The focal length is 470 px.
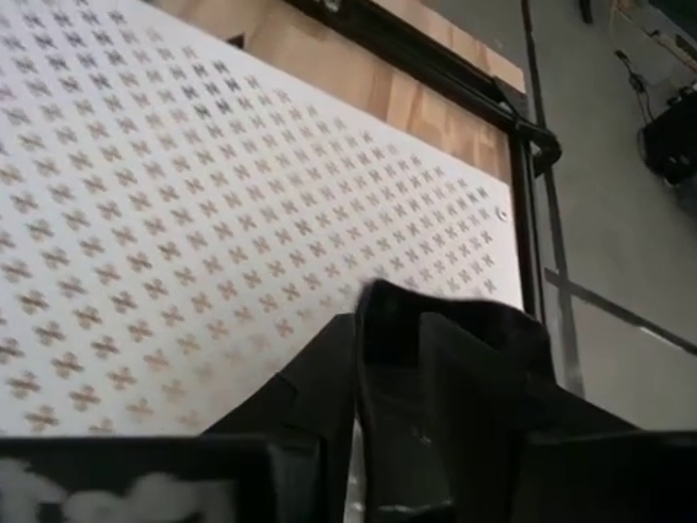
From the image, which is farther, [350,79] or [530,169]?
[530,169]

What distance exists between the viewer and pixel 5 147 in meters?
0.162

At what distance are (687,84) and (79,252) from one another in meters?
4.940

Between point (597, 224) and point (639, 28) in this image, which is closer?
point (597, 224)

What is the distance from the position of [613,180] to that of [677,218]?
20.93 inches

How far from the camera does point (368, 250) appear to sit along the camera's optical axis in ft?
0.717

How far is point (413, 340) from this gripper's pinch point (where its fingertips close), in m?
0.062

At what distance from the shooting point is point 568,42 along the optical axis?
321.6 cm

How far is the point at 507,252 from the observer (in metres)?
0.267

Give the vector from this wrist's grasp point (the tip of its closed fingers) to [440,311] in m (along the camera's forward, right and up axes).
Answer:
(0.064, 0.022, 0.000)

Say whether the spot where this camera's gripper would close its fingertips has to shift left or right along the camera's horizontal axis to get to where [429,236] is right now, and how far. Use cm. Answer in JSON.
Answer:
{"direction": "right", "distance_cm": 2.9}

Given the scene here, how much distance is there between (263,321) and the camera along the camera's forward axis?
0.584ft

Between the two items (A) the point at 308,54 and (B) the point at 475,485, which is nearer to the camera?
(B) the point at 475,485

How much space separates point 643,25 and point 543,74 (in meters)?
2.186

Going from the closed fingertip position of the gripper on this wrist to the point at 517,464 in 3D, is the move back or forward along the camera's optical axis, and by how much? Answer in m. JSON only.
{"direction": "back", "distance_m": 0.049}

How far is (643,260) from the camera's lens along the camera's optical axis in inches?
91.78

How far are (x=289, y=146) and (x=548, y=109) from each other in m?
2.750

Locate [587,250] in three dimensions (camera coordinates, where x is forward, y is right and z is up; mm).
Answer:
(2137, 1087, 50)

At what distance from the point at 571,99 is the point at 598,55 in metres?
0.895

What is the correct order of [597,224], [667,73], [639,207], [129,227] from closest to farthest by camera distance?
1. [129,227]
2. [597,224]
3. [639,207]
4. [667,73]

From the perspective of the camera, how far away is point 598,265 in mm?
2130

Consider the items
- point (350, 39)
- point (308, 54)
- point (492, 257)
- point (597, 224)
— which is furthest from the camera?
point (597, 224)

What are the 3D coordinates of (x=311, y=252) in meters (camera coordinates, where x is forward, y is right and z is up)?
(0.203, -0.016, 0.004)

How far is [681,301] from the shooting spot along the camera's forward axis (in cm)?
232.3

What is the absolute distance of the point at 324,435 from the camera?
59 millimetres

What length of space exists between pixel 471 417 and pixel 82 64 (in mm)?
201

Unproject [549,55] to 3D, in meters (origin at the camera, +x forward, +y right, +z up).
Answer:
(2.955, 1.271, 1.299)
